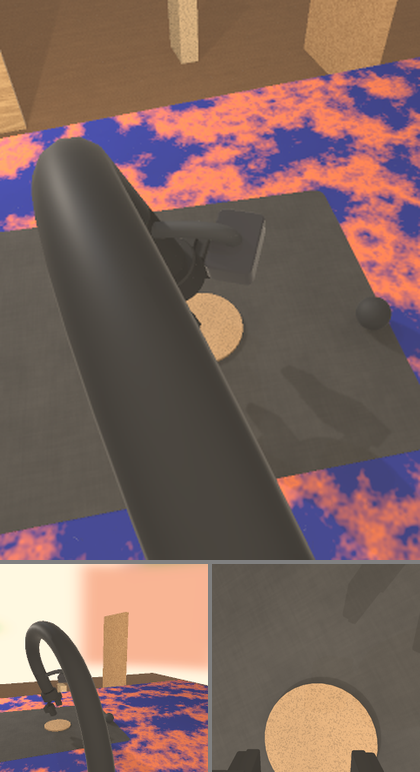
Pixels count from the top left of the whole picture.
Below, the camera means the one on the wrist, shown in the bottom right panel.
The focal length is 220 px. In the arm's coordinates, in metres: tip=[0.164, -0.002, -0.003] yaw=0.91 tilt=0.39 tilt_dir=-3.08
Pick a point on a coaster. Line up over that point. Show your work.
Coaster: pixel (317, 734)
Where the gripper would land: (324, 740)
Error right in the image ≈ -0.006 m
Error up in the image ≈ 0.005 m
Image right, in the arm's axes = (cos(yaw), sin(yaw)) = (cos(0.91), sin(0.91)) = (0.614, 0.790)
Image up, in the arm's axes = (-sin(yaw), cos(yaw)) = (-0.790, 0.614)
Move = error right × image right + error up × image up = -0.006 × (0.614, 0.790) + 0.005 × (-0.790, 0.614) = (-0.008, -0.002) m
Target = tip + move = (0.164, -0.002) + (-0.008, -0.002) = (0.156, -0.004) m
Length of the move = √((-0.008)² + (-0.002)²) = 0.008 m
Lined up before moving (within 0.02 m)? 0.008 < 0.02, so yes
